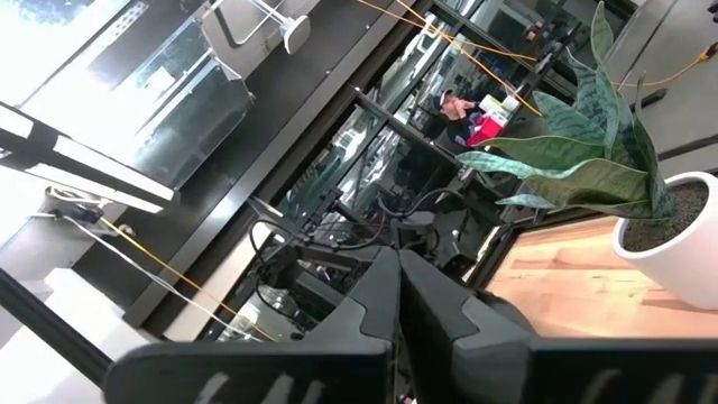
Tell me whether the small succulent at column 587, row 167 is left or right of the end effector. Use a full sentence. Horizontally, the small succulent is offset from the gripper to the right.
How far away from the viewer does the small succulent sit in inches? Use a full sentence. The small succulent is at a depth of 10.6 in.
